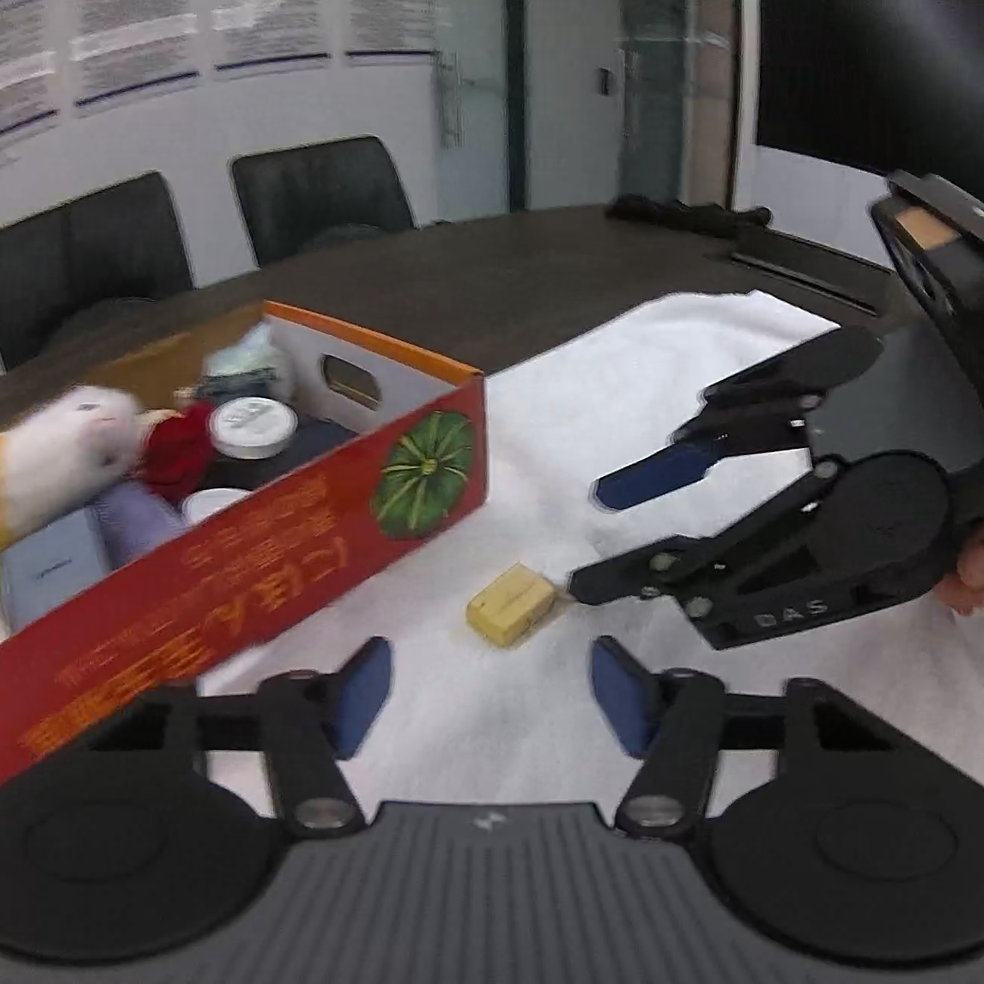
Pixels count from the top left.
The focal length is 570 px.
<question>What would you say the width of the small yellow block is?
A: 23 millimeters B: 41 millimeters</question>
<answer>A</answer>
<question>Check the length of the small yellow block.
A: 70 millimeters B: 34 millimeters C: 17 millimeters</question>
<answer>B</answer>
<question>The red cardboard box or the small yellow block: which one is farther away from the camera?
A: the small yellow block B: the red cardboard box</question>
<answer>A</answer>
<question>depth from camera for the white towel
A: 18 millimeters B: 86 millimeters C: 40 millimeters D: 186 millimeters</question>
<answer>D</answer>
